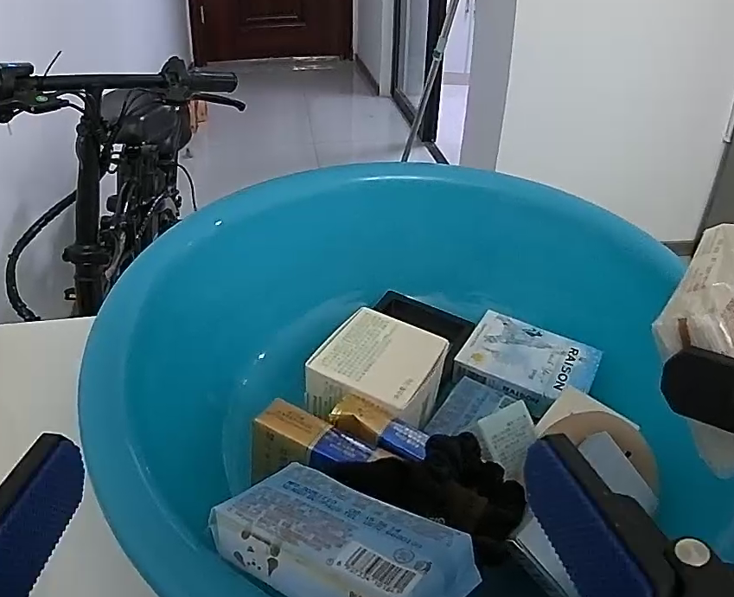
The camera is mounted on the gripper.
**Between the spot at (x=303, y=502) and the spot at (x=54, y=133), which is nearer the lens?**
the spot at (x=303, y=502)

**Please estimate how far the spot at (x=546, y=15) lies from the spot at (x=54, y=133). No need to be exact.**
roughly 142cm

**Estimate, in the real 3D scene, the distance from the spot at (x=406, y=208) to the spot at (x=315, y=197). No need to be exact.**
roughly 7cm

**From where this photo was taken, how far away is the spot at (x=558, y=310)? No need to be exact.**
roughly 36cm

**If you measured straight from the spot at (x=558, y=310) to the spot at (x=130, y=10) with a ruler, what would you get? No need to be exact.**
roughly 235cm

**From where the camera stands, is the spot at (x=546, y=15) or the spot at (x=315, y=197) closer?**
the spot at (x=315, y=197)

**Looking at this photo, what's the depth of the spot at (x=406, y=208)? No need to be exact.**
roughly 38cm

